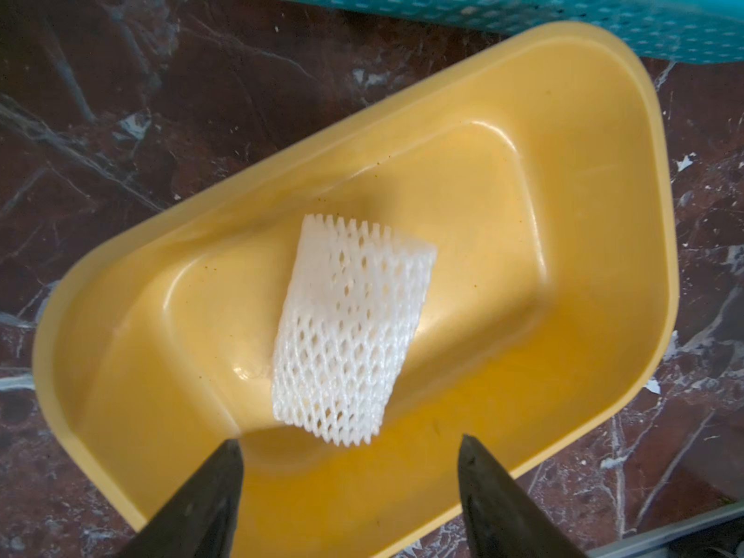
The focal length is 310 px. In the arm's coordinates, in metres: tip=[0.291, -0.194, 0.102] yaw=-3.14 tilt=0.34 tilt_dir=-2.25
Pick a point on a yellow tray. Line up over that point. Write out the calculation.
Yellow tray: at (510, 161)
Going straight down, the gripper lands at: (323, 366)
Gap right in the image ≈ 0.113 m
Gap up in the image ≈ 0.092 m
Image right, in the arm's axes = (cos(yaw), sin(yaw)) = (cos(-3.14), sin(-3.14)) = (-1.000, -0.002)
Image up, in the arm's axes = (-sin(yaw), cos(yaw)) = (0.002, -1.000)
Move = gap right * image right + gap up * image up = 0.113 * (-1.000, -0.002) + 0.092 * (0.002, -1.000) = (-0.113, -0.092) m
Goal = tip + move = (0.291, -0.194) + (-0.113, -0.092) = (0.178, -0.286) m
Distance to move = sqrt((-0.113)^2 + (-0.092)^2) = 0.146 m
Lined up to begin with (within 0.02 m)? 0.146 >= 0.02, so no
